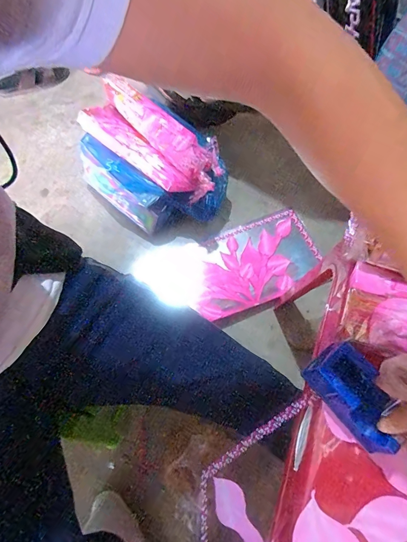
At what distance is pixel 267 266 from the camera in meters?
0.968

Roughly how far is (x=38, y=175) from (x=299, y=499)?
117.1 cm

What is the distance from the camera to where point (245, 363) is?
1.909 ft

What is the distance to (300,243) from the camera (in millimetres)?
1002

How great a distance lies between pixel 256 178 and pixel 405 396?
0.874 m

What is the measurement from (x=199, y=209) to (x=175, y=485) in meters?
0.692

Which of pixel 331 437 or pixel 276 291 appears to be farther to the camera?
pixel 276 291

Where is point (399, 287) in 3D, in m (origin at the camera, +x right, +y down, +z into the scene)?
(0.209, 0.017, 0.349)

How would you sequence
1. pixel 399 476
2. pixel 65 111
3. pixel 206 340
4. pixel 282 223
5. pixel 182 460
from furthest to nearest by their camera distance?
pixel 65 111, pixel 282 223, pixel 182 460, pixel 206 340, pixel 399 476

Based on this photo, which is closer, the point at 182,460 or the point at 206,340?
the point at 206,340

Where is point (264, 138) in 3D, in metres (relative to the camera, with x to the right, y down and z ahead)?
(0.187, -0.407, 1.006)

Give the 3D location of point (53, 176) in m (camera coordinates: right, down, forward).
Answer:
(-0.513, -0.324, 1.119)

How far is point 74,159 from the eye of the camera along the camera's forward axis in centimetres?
113.8

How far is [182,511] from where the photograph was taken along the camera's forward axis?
67.6 centimetres

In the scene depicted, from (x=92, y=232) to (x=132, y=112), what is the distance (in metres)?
0.378

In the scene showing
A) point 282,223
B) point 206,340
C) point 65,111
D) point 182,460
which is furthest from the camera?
point 65,111

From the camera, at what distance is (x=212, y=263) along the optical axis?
0.982 m

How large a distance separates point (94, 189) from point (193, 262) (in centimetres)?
42.5

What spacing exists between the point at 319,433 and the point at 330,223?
749mm

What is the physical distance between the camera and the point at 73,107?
4.092 ft

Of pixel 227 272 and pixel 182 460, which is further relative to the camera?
pixel 227 272

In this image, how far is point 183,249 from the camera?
0.995 metres

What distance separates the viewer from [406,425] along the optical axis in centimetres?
30.2
